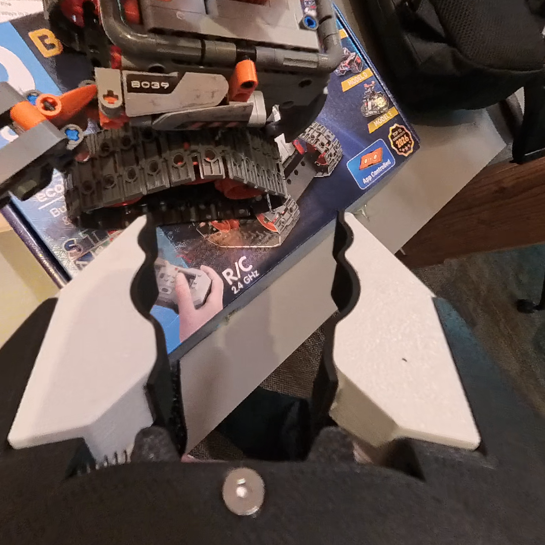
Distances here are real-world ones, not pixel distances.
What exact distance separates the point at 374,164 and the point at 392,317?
0.812 ft

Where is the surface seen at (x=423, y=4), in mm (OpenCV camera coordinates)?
(149, -269, 342)

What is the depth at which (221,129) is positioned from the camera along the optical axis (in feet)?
0.492

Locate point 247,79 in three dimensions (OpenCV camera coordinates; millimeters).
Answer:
(-10, -70, 120)

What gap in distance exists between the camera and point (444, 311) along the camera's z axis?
0.090 metres

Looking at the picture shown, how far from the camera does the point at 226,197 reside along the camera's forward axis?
18.2 cm

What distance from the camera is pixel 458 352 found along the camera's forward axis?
80 mm

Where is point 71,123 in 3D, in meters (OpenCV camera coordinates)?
(-0.082, -0.061, 0.130)

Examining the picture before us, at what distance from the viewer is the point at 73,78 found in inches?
7.89

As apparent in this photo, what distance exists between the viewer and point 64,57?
0.654 ft

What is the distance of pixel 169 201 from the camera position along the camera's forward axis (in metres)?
0.193

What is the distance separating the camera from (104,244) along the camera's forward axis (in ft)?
0.650

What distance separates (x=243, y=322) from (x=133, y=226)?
0.621 ft

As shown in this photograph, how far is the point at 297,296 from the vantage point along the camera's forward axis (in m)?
0.320
